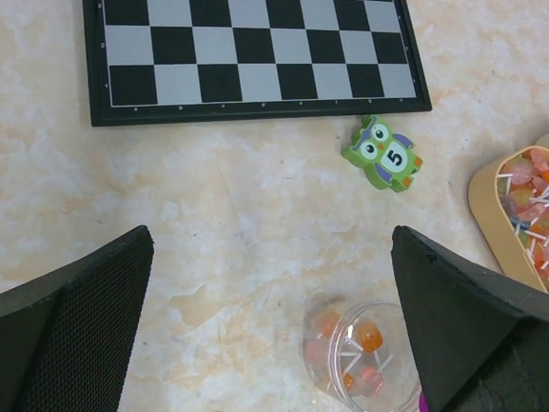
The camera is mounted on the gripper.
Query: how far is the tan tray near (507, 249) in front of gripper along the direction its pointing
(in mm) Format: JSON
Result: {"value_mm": 123}
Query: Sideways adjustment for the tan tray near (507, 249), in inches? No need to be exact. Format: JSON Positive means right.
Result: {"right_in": 9}
